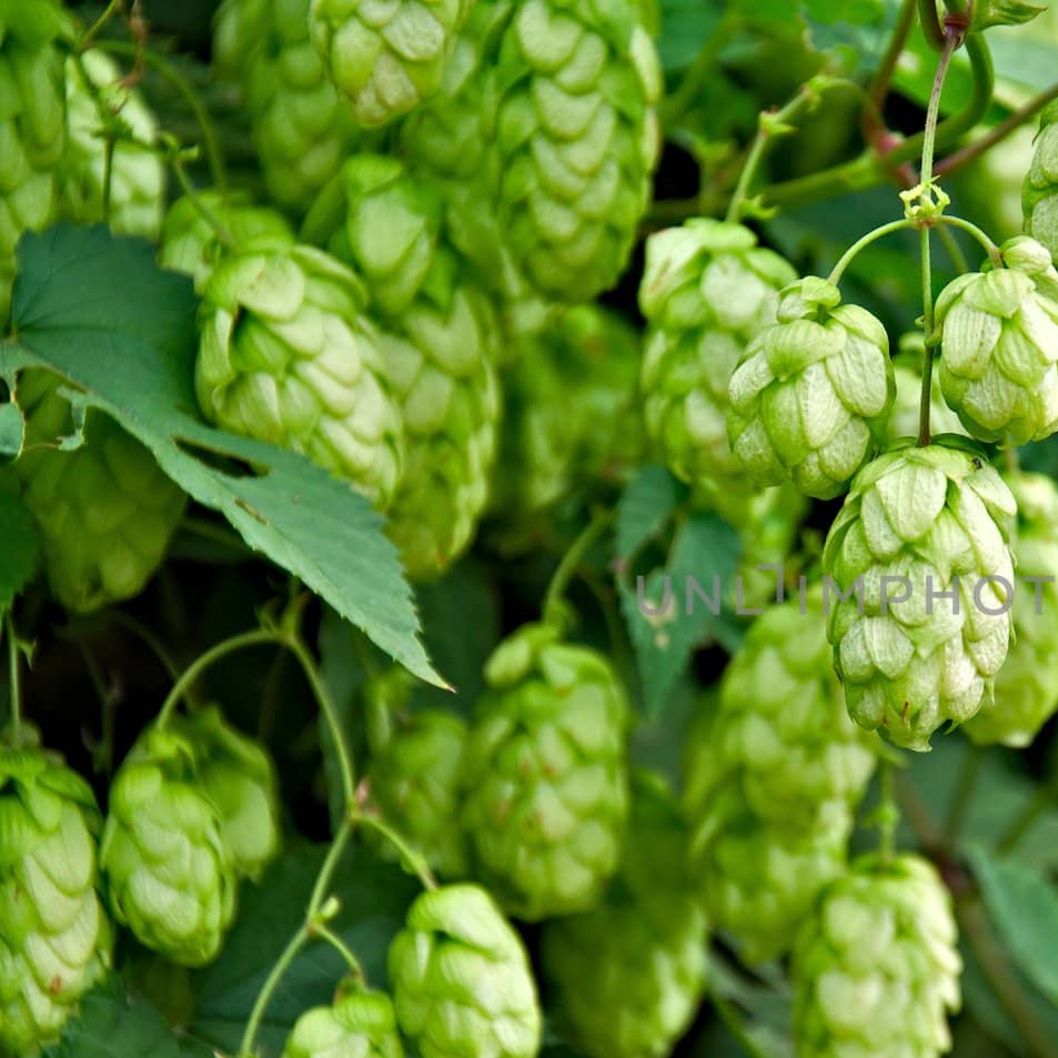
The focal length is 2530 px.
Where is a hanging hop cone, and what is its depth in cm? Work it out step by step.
Position in the image: (905, 585)
Edges: (908, 748), (933, 446)
Size in the image = √((933 − 908)² + (748 − 446)²) = 303 px
True size ≈ 3.4 cm
Depth = focal length × true size ÷ size in the image = 2530 × 3.4 ÷ 303 = 28.4 cm
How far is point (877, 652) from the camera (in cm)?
28.5
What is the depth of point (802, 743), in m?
0.356
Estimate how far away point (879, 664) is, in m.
0.285
